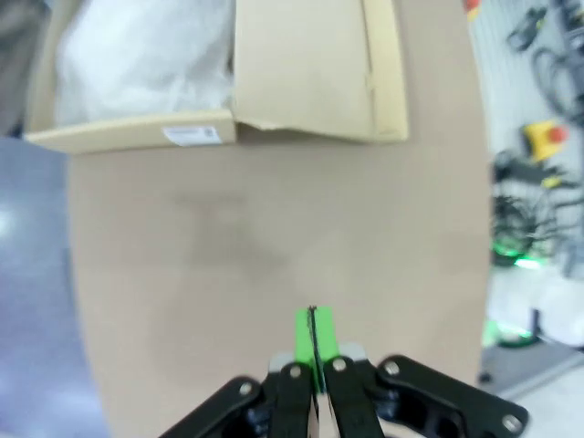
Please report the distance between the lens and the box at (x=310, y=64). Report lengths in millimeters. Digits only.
318
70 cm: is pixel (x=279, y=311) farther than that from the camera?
no
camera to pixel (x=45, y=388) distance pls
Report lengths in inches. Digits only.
46.9
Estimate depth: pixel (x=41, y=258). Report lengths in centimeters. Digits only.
116.2
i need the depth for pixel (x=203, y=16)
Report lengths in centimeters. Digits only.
30.1
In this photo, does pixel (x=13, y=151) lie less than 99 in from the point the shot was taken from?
yes
